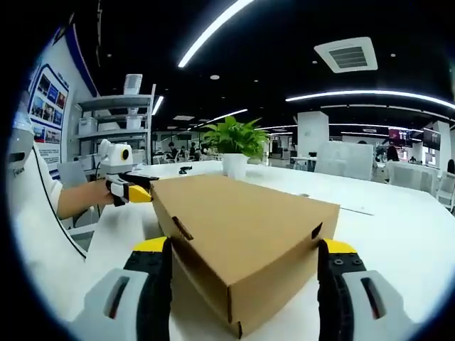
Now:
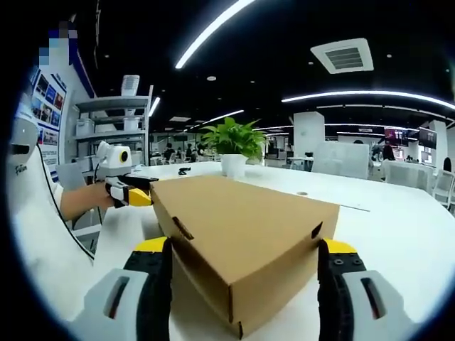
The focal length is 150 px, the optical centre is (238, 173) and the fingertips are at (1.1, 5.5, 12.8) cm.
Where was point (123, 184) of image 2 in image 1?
[123, 181]
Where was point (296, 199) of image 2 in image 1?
[296, 199]
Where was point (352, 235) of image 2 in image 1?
[353, 236]
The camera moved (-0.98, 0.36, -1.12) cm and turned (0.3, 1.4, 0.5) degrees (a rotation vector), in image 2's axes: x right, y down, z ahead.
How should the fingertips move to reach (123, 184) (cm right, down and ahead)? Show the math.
Same point in image 1: (123, 181)
Lens distortion: too large to triangulate
Estimated depth ≈ 22.2 cm
Right of the camera ≈ -22.0 cm
Down from the camera ≈ 2.1 cm
Offset = (right, down, depth) - fingertips = (-22.0, 2.1, 22.2) - (1.1, 5.5, 12.8) = (-23.1, -3.4, 9.4) cm
Would the fingertips close on that exact spot? no
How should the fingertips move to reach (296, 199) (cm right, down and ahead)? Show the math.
Same point in image 1: (296, 199)
Lens distortion: small
Without the rotation = (296, 199) rotated by (-0.3, -1.4, -0.5) degrees = (292, 199)
Shift in x = 292 - 296 = -4 px, too small to triangulate
Estimated depth ≈ 16.3 cm
Right of the camera ≈ 6.6 cm
Down from the camera ≈ 3.0 cm
Offset = (right, down, depth) - fingertips = (6.6, 3.0, 16.3) - (1.1, 5.5, 12.8) = (5.5, -2.5, 3.5) cm
Would the fingertips close on that exact spot? no
